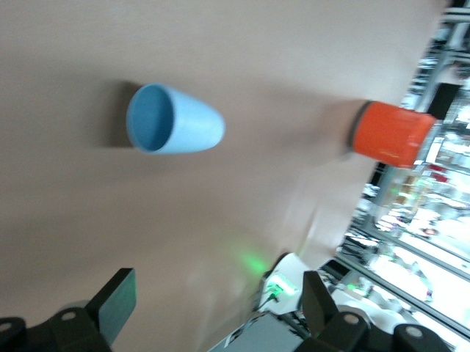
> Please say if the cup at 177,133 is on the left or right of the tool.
Left
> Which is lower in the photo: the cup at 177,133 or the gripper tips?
The gripper tips
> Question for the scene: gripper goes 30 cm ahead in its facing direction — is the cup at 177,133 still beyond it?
No
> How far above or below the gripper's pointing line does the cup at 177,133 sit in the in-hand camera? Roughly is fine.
Up 10 cm
